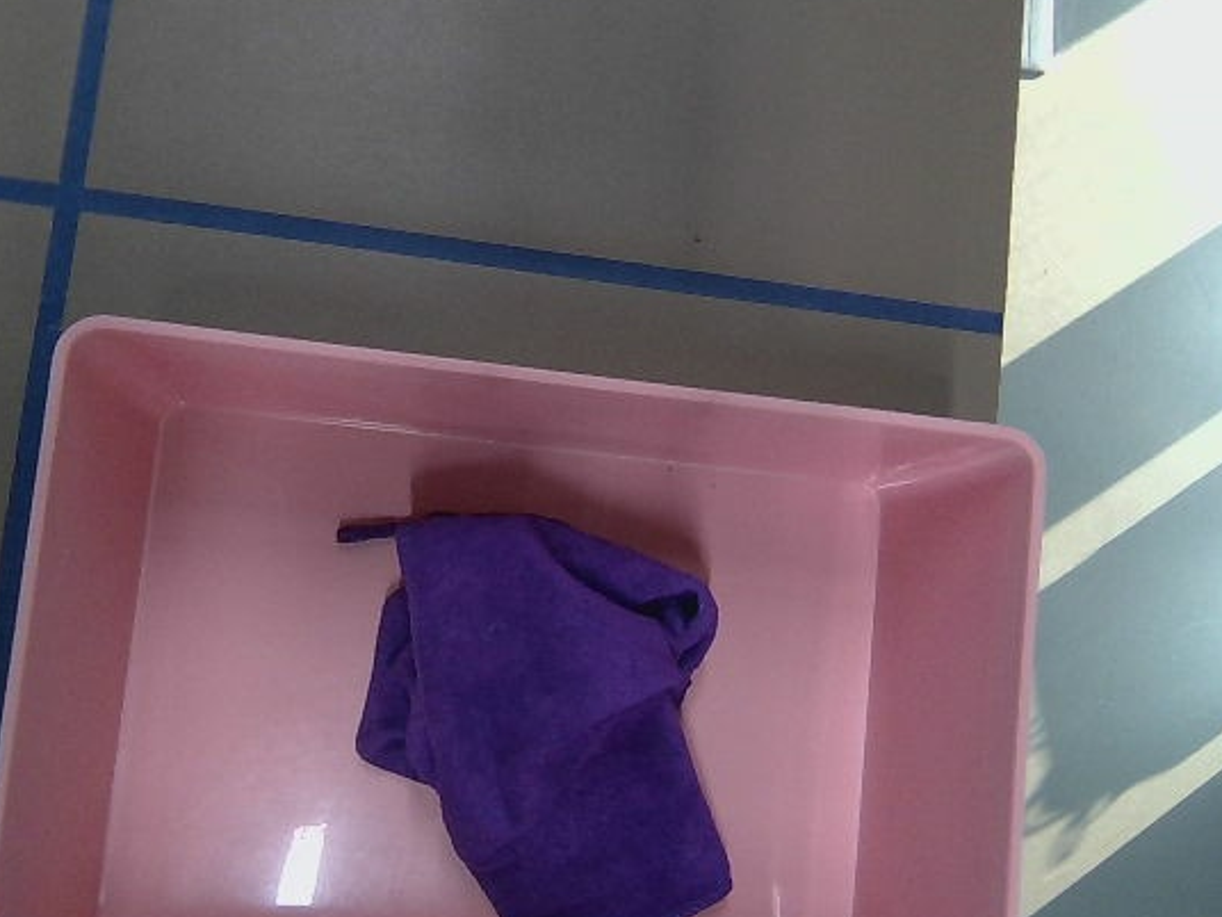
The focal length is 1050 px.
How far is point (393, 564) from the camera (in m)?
0.428
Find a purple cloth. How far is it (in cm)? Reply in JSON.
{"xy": [550, 772], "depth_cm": 38.1}
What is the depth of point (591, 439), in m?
0.420
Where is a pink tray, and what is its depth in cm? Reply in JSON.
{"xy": [131, 635], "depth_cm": 41.3}
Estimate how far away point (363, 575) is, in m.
0.426
